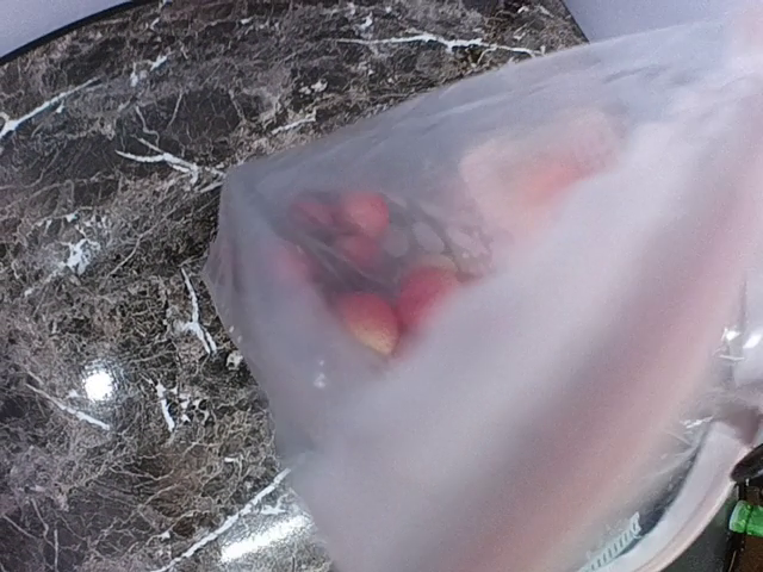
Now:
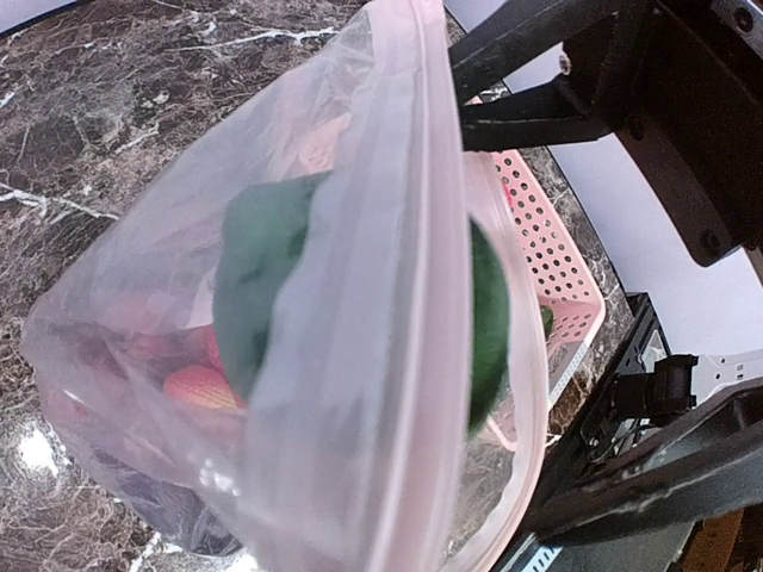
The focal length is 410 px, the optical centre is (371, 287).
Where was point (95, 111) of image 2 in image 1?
[252, 88]
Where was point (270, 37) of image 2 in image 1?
[423, 41]
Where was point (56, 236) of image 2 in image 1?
[206, 205]
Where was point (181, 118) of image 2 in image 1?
[338, 109]
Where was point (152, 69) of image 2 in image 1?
[310, 56]
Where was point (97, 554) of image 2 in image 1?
[194, 506]
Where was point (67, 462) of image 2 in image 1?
[185, 419]
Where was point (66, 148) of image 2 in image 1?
[221, 120]
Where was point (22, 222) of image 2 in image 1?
[170, 185]
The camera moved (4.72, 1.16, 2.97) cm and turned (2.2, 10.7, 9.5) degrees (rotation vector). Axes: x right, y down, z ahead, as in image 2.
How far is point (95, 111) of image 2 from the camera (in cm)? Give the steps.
In image 1: (252, 88)
Lens distortion: too large to triangulate
Estimated depth ≈ 28.2 cm
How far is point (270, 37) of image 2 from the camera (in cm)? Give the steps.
In image 1: (423, 41)
Lens distortion: too large to triangulate
Estimated depth ≈ 37.4 cm
